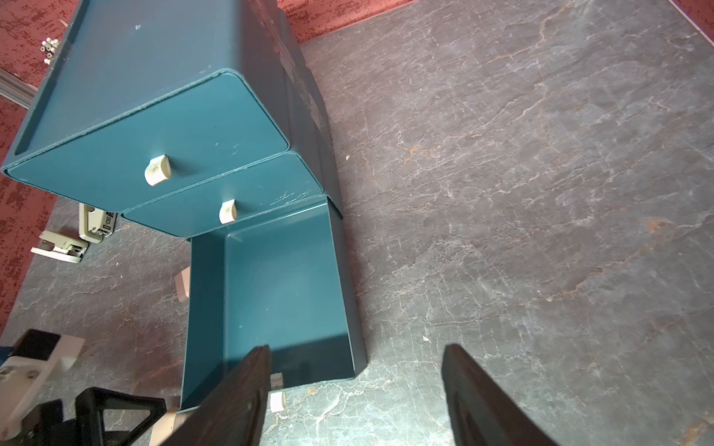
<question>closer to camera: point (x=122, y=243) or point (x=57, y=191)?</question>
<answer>point (x=57, y=191)</answer>
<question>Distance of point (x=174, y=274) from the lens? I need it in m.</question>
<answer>about 0.387 m</answer>
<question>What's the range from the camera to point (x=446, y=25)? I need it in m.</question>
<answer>about 0.414 m</answer>
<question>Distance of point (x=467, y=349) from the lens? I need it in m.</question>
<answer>about 0.254 m</answer>
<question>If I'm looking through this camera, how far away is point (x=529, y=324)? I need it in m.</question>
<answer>about 0.248 m</answer>
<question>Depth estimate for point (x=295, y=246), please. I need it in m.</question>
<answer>about 0.343 m</answer>
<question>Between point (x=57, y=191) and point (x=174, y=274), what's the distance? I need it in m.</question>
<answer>about 0.217 m</answer>
